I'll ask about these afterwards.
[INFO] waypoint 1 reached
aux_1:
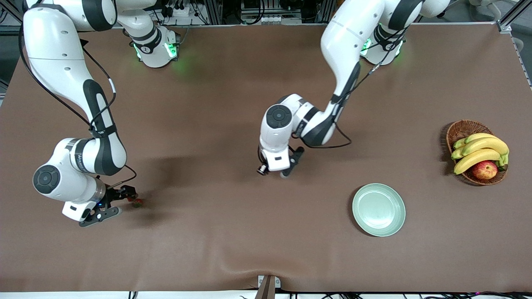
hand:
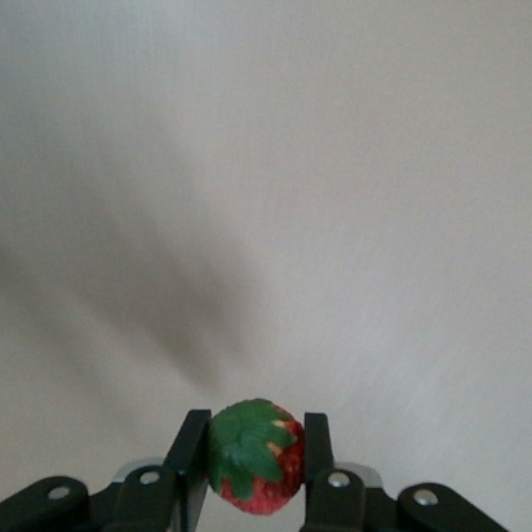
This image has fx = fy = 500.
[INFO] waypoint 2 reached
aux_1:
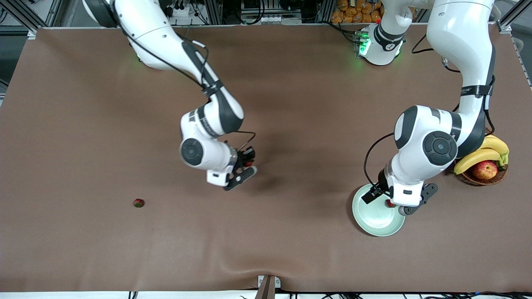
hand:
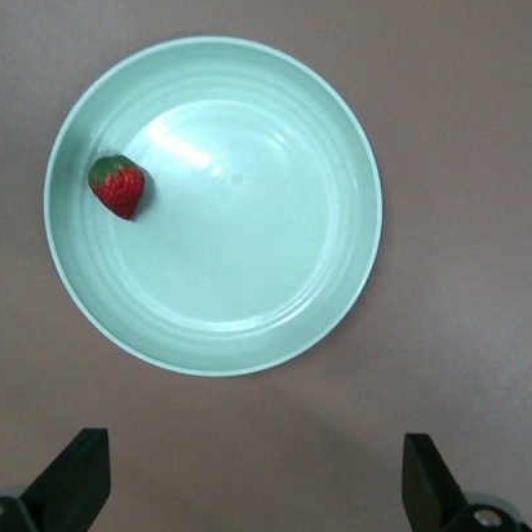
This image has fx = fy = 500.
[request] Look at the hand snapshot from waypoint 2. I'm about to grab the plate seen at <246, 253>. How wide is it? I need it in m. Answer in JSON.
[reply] {"value_m": 0.198}
